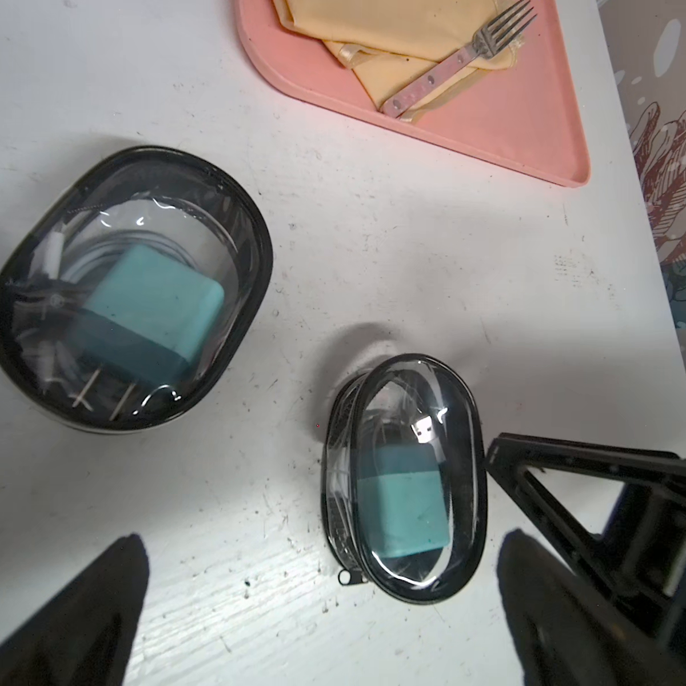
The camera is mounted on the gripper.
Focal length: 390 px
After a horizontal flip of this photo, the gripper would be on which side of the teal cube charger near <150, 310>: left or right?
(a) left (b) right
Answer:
(a)
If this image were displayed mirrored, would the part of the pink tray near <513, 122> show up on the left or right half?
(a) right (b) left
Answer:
(b)
